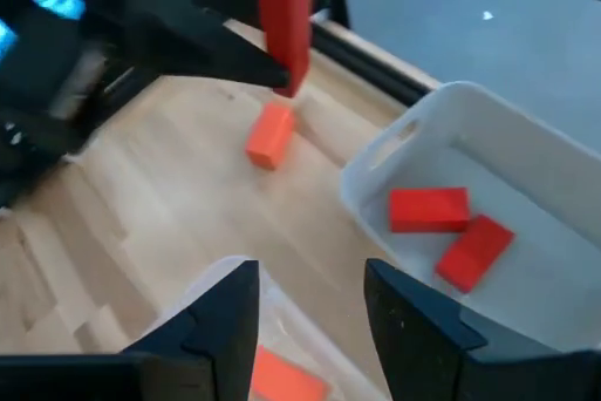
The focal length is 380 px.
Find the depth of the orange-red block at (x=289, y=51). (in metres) roughly 0.154 m
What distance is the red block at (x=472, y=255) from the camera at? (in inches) roughly 11.9 in
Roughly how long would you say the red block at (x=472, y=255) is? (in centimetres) roughly 6.3 cm
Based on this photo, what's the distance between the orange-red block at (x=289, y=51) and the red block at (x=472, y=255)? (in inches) roughly 9.2 in
